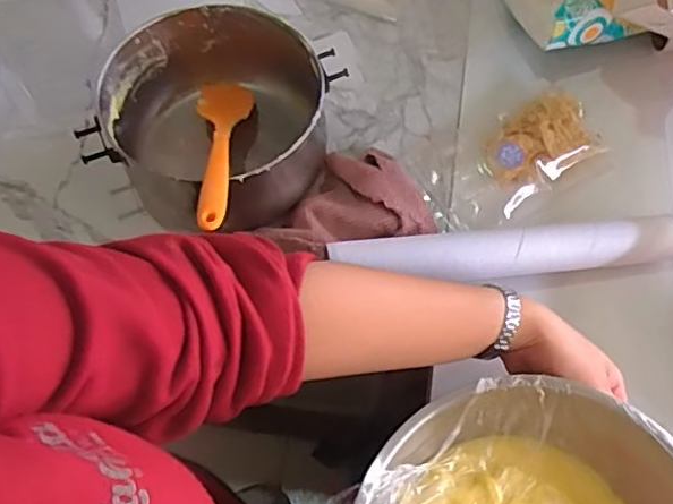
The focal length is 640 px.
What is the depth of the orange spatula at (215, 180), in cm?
54.5
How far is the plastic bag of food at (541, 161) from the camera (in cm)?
62.2
